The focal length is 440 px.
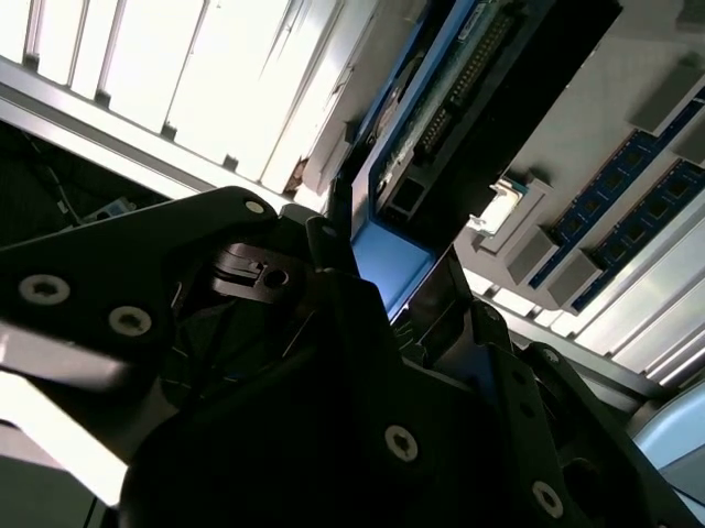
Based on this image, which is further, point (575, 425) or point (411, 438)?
point (575, 425)

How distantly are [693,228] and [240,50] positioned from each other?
0.305 m

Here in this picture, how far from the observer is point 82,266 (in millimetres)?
69

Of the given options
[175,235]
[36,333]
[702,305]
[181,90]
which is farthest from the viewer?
[702,305]

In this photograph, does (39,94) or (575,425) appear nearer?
(575,425)

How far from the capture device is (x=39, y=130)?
0.841ft

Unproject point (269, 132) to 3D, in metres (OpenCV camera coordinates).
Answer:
(-0.049, -0.077, 0.258)

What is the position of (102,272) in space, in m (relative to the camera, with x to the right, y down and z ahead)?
(-0.040, 0.002, 0.070)

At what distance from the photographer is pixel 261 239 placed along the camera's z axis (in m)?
0.107

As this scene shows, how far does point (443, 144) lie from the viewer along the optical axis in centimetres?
10.6

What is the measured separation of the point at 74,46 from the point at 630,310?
0.398 m

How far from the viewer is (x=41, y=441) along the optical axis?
63mm

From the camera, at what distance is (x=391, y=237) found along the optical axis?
0.115m

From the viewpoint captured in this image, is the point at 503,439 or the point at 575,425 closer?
the point at 503,439

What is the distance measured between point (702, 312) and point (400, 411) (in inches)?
13.94

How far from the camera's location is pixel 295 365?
0.080m

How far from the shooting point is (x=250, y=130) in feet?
0.846

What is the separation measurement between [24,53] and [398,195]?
248mm

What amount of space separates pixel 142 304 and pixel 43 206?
1358 millimetres

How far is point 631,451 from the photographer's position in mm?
95

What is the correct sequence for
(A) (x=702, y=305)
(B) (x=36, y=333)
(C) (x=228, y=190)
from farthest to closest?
(A) (x=702, y=305) > (C) (x=228, y=190) > (B) (x=36, y=333)

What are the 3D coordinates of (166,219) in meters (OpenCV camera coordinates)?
(-0.038, -0.009, 0.089)

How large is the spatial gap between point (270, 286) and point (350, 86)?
167mm
